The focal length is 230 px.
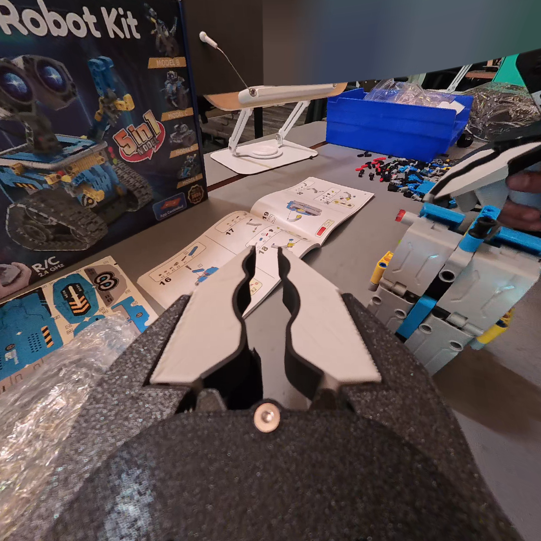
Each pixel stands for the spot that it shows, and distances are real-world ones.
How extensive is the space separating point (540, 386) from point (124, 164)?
0.436m

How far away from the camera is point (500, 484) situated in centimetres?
13.4

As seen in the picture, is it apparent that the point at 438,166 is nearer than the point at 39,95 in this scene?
No

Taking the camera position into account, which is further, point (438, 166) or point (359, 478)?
point (438, 166)

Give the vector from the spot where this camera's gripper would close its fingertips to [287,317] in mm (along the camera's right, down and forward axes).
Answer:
(17, 59, 66)

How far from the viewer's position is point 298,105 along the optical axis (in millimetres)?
495

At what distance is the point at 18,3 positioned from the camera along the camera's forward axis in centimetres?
15.9

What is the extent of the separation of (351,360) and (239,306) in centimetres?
5.0

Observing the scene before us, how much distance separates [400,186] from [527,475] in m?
0.401

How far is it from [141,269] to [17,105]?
0.163 m

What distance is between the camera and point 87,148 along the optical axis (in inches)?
8.95

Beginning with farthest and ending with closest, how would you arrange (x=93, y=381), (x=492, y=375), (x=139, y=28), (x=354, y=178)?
(x=354, y=178), (x=139, y=28), (x=492, y=375), (x=93, y=381)

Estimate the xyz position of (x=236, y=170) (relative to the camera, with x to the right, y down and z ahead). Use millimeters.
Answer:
(-71, -210, 474)

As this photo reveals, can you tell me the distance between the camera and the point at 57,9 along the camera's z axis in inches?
6.80

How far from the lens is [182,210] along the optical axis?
35.7 cm

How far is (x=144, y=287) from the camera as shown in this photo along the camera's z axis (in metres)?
0.244

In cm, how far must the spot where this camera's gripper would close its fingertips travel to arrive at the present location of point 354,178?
38.2

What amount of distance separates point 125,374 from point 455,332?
0.159 m

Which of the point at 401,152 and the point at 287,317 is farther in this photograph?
the point at 401,152

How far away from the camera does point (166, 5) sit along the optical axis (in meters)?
0.221

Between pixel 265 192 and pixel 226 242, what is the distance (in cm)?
17.1

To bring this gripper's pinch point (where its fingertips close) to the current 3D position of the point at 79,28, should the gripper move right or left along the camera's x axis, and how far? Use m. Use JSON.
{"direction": "left", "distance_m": 0.156}

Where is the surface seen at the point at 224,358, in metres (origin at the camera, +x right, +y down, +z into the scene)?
(-0.014, 0.026, 0.068)

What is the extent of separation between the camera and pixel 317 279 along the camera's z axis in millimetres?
103

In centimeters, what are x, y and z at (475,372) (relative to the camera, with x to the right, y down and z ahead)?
(16.2, 8.1, 18.0)

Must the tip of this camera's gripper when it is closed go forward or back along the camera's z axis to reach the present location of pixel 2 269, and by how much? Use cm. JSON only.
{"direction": "forward", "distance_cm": 7.0}

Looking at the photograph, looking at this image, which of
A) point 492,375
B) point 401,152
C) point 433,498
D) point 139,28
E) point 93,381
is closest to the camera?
point 433,498
